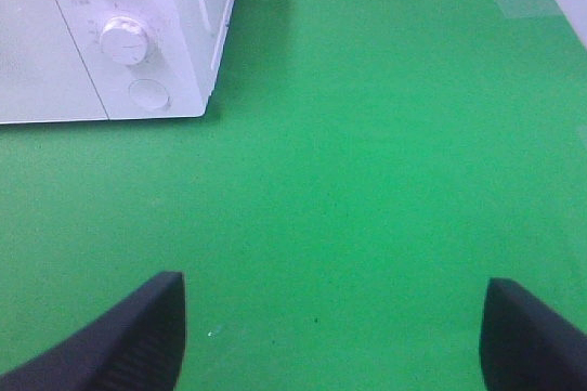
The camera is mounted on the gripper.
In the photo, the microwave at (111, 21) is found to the left of the gripper.
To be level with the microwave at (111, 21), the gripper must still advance 0.359 m.
